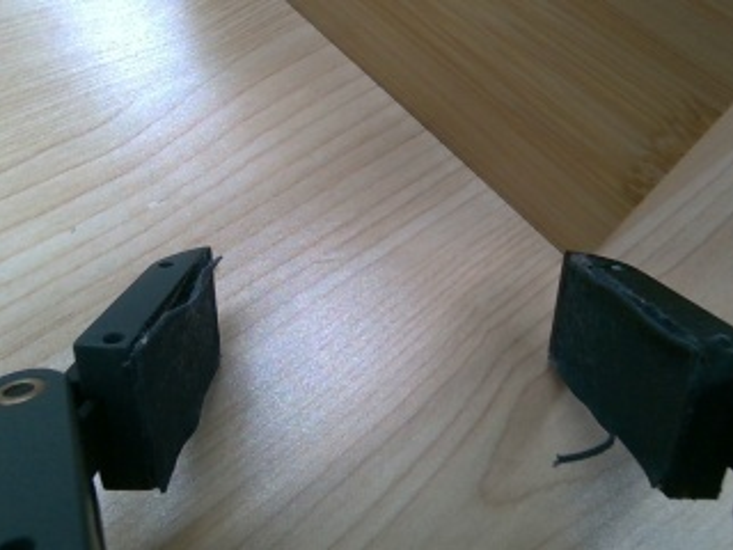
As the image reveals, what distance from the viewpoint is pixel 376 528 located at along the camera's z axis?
0.292 feet

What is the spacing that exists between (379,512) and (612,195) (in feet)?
0.242

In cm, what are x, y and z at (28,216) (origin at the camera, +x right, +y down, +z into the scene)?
(-8.1, -1.4, 11.4)

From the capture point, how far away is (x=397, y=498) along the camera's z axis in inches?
3.61

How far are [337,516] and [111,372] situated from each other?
5.1 cm

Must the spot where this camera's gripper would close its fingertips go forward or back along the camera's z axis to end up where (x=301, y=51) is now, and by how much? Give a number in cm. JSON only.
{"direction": "forward", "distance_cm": 3.3}

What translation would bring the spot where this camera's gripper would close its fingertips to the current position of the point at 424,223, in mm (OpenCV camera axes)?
(11, -20, 7)

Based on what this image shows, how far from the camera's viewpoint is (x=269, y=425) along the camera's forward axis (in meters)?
0.096

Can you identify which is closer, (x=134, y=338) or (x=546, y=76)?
(x=134, y=338)

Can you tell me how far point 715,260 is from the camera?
12.3cm

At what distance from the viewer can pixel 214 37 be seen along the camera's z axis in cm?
14.8

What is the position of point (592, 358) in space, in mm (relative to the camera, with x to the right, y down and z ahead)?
(36, 14, 83)

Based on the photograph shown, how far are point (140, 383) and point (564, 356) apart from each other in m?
0.075

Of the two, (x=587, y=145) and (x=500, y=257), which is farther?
(x=500, y=257)

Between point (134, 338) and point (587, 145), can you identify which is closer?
point (134, 338)

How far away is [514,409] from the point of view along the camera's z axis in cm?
10.1

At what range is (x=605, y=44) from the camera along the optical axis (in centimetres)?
8.3

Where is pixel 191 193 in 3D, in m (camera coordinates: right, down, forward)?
(-0.043, -0.020, 0.121)

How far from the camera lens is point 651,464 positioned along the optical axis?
0.070 metres

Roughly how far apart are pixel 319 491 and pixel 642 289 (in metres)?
0.064

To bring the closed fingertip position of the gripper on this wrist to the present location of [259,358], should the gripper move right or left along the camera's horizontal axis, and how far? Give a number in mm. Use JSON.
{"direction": "left", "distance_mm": 25}

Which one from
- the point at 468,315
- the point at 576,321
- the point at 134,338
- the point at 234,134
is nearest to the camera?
the point at 134,338

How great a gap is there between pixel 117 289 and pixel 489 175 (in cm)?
9.1

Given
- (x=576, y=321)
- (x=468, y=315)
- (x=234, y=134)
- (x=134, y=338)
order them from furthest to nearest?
(x=234, y=134) > (x=468, y=315) > (x=576, y=321) > (x=134, y=338)

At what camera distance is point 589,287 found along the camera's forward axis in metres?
0.082

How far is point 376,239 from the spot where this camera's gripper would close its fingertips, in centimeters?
1.6
